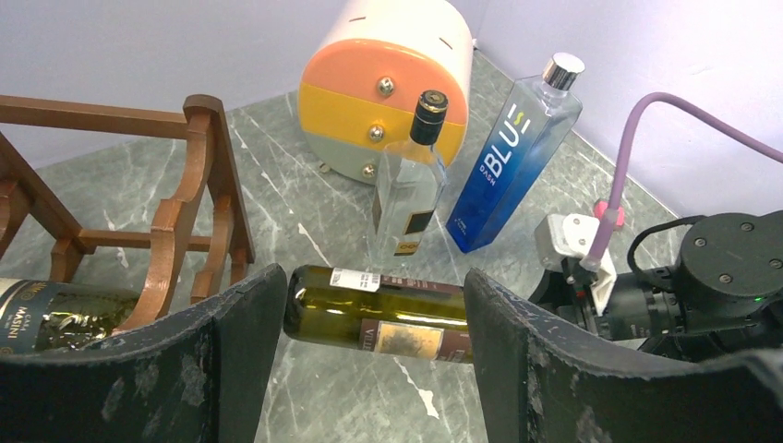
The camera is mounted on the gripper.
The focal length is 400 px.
If the camera panned right, would the wine bottle located at (55, 314)'s distance from the centre of the view grow?
A. yes
B. no
A. yes
Going by the picture, should the wine rack located at (197, 126) be shifted left or right to make it more off-centre?
A. right
B. left
B. left
If the photo were cut vertically halfway between the blue bottle located at (542, 108) and the wine bottle located at (55, 314), would the blue bottle located at (542, 108) be on the left or right piece?
A. left
B. right
B. right
Suppose the wrist-camera picture is spun 180 degrees. Of the wine bottle located at (55, 314) or the blue bottle located at (542, 108), which ends up closer to the image's top?
A. the wine bottle
B. the blue bottle
A. the wine bottle
Pulling a blind down over this picture from the top, which disappears first: the blue bottle located at (542, 108) or the wine bottle located at (55, 314)?
A. the wine bottle
B. the blue bottle
B. the blue bottle
